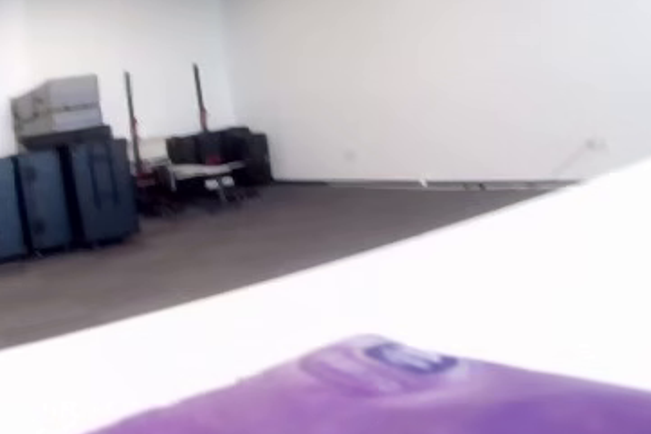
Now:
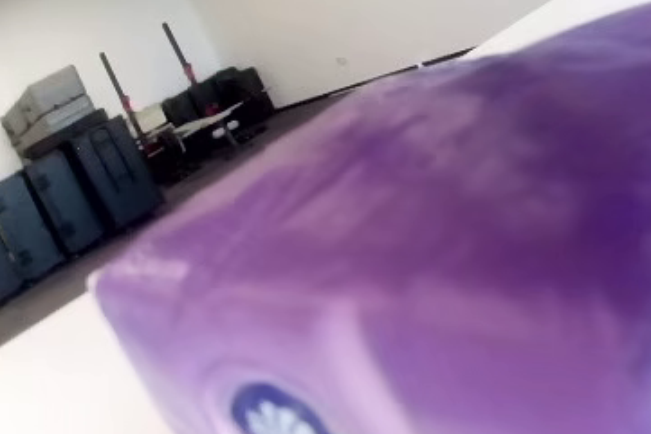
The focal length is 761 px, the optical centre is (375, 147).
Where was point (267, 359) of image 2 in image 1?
out of view
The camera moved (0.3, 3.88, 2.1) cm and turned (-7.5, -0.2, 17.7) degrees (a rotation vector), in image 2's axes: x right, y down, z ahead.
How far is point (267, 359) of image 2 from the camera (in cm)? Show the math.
Match in image 1: out of view, so can't triangulate
Depth ≈ 8.0 cm
